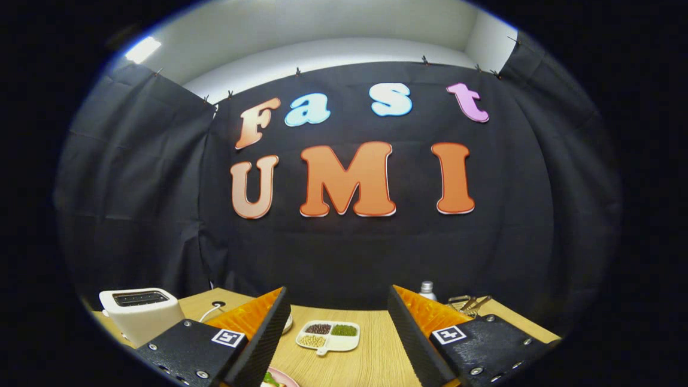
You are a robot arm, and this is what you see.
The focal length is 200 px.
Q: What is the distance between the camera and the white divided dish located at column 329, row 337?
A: 361 mm
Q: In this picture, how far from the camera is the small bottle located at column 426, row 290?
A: 365 mm
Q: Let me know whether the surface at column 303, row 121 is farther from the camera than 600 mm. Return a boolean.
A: True
